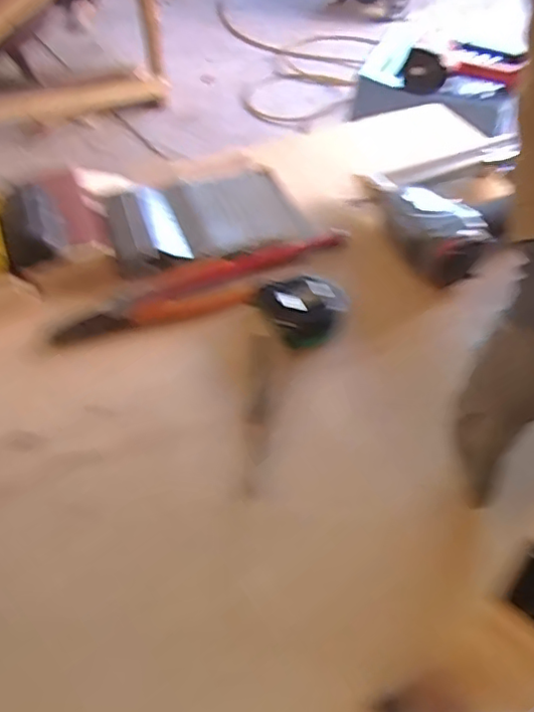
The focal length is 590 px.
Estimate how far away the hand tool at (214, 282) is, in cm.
54.3
